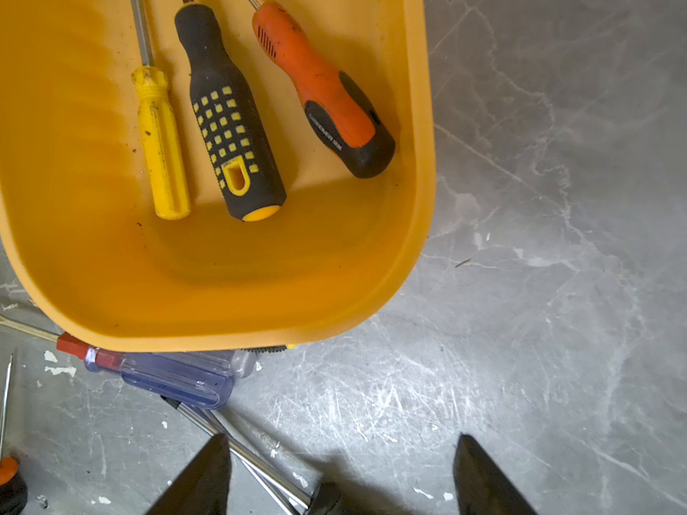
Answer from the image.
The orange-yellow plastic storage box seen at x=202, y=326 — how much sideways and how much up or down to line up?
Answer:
Roughly 2.0 inches left and 0.0 inches up.
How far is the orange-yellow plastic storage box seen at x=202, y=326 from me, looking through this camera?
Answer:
Somewhere near 5.5 inches.
